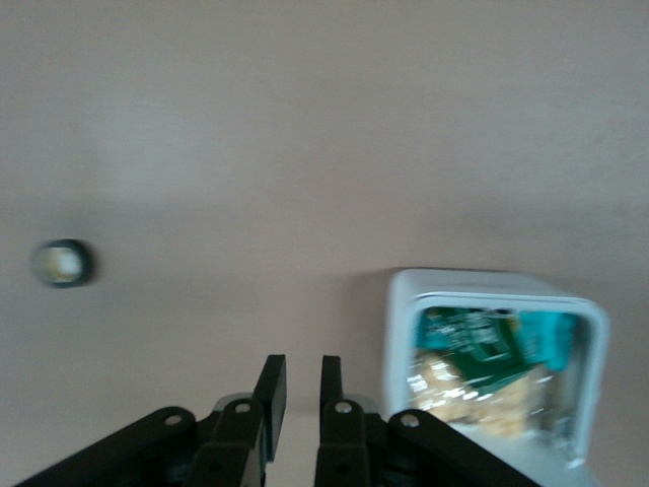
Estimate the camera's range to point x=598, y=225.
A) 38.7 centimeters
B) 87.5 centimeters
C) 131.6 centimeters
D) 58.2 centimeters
A) 38.7 centimeters
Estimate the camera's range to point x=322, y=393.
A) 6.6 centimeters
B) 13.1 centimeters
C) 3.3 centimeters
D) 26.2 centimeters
B) 13.1 centimeters
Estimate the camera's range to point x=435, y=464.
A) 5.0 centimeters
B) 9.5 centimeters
B) 9.5 centimeters
